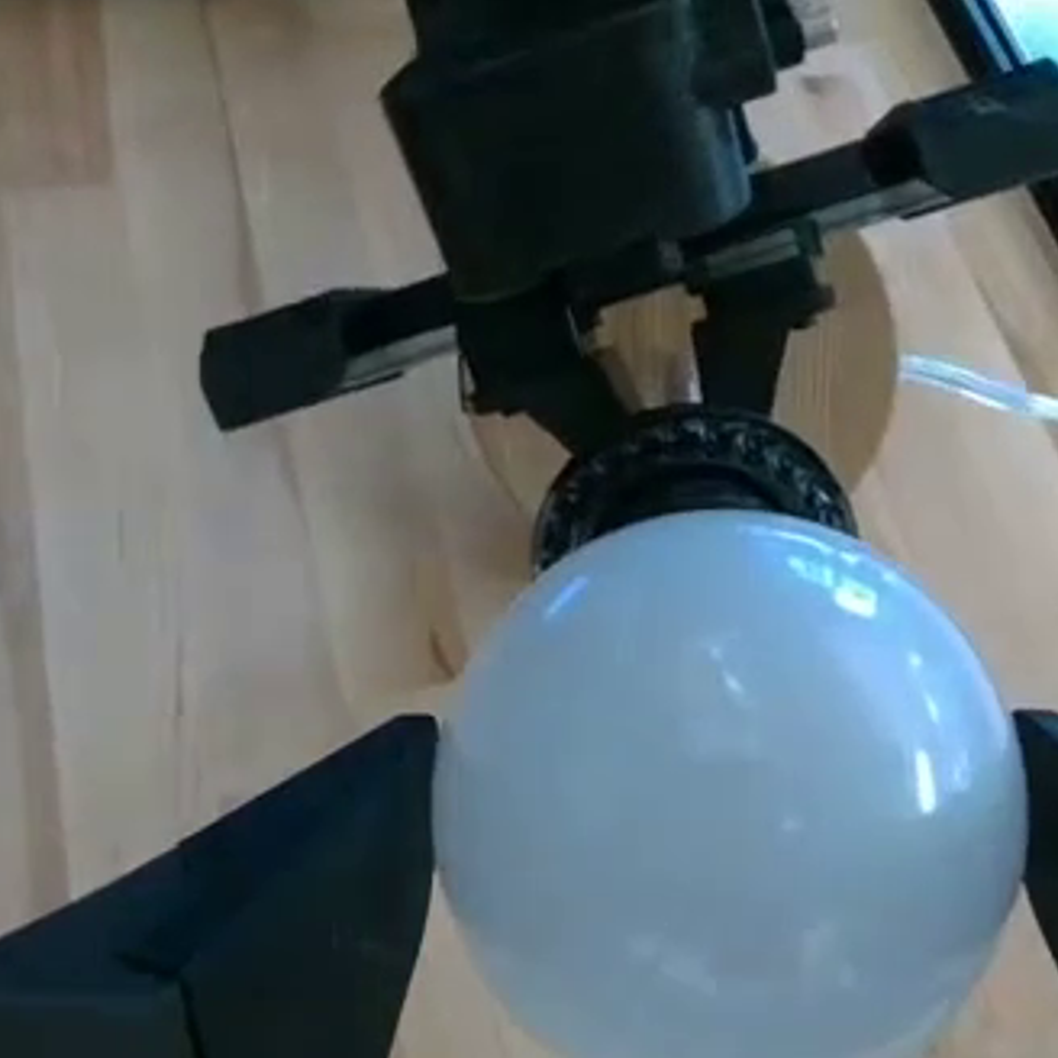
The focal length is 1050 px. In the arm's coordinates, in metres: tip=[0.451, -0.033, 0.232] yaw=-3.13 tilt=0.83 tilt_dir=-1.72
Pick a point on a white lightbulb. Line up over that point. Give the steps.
White lightbulb: at (730, 814)
Going straight down, the gripper lands at: (734, 757)
Gap right in the image: about -0.005 m
Gap up in the image: about -0.010 m
Image right, in the arm's axes = (cos(yaw), sin(yaw)) = (cos(-3.13), sin(-3.13)) = (-1.000, -0.012)
Image up, in the arm's axes = (-sin(yaw), cos(yaw)) = (0.012, -1.000)
Move = gap right * image right + gap up * image up = -0.005 * (-1.000, -0.012) + (-0.010) * (0.012, -1.000) = (0.005, 0.010) m
New position = tip + move = (0.451, -0.033) + (0.005, 0.010) = (0.456, -0.023) m
Distance to move = sqrt(0.005^2 + 0.010^2) = 0.011 m
Lined up before moving (within 0.02 m)? 0.011 < 0.02, so yes
